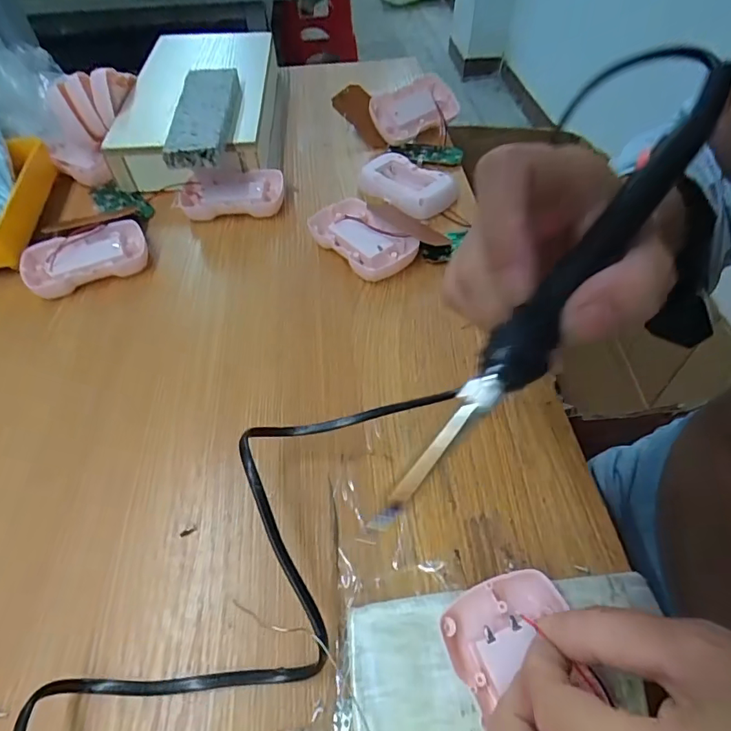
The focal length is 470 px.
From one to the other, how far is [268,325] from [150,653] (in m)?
0.21

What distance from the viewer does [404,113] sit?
465mm

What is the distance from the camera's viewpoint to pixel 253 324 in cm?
33.6

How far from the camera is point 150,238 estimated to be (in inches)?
15.62

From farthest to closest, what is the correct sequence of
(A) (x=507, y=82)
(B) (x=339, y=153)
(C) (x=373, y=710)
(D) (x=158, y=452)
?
(A) (x=507, y=82)
(B) (x=339, y=153)
(D) (x=158, y=452)
(C) (x=373, y=710)

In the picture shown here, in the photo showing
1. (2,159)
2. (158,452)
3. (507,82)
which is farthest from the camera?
(507,82)

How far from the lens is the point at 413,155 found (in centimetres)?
45.9

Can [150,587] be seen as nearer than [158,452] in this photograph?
Yes

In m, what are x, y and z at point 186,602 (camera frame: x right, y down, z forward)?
(-0.085, 0.112, 0.221)

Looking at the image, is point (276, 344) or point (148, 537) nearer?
point (148, 537)

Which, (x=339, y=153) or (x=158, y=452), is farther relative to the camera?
(x=339, y=153)

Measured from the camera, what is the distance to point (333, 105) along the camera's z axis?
1.558ft

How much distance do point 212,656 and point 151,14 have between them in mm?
984

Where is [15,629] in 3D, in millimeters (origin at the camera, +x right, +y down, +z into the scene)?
(-164, 124, 217)

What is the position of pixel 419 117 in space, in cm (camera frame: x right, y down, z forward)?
(5.4, -24.9, 47.0)

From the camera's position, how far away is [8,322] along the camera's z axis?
339 millimetres

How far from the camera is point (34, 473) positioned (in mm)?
268

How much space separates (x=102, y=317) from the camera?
34.2 centimetres

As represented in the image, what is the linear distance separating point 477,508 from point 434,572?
0.134 ft

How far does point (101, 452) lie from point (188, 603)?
0.11 metres

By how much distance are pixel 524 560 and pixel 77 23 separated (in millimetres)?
1155

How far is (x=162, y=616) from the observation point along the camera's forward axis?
0.22m

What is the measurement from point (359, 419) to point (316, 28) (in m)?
2.19
